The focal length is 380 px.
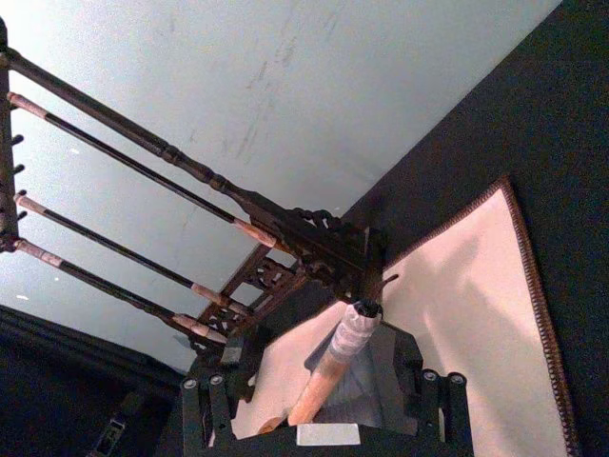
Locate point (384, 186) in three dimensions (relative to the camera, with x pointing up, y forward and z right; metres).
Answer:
(0.049, 0.429, 0.095)

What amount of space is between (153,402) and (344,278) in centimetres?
94.1

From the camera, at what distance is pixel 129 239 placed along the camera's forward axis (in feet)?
2.160

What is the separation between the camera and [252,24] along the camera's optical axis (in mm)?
358

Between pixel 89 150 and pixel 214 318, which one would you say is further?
pixel 89 150

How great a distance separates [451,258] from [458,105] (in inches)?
7.16

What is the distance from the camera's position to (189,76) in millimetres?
411

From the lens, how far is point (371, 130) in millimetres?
413

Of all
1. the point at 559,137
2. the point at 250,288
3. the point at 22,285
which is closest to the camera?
the point at 559,137

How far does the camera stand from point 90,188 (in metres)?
0.579

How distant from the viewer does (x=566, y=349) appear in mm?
163

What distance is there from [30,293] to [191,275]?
497mm

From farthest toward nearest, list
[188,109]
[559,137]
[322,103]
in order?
[188,109] → [322,103] → [559,137]

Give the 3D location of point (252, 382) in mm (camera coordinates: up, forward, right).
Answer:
(-198, 481, -64)

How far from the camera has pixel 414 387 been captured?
0.140 meters

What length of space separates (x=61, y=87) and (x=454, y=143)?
1.029ft

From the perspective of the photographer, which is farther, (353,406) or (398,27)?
(398,27)

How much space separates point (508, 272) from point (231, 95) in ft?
1.095

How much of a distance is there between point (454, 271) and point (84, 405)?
41.15 inches

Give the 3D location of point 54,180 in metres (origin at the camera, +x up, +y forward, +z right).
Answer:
(0.076, 0.582, -0.388)

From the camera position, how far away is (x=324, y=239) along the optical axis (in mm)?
315

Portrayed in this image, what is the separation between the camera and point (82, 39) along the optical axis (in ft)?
1.323

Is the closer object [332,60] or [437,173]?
[437,173]
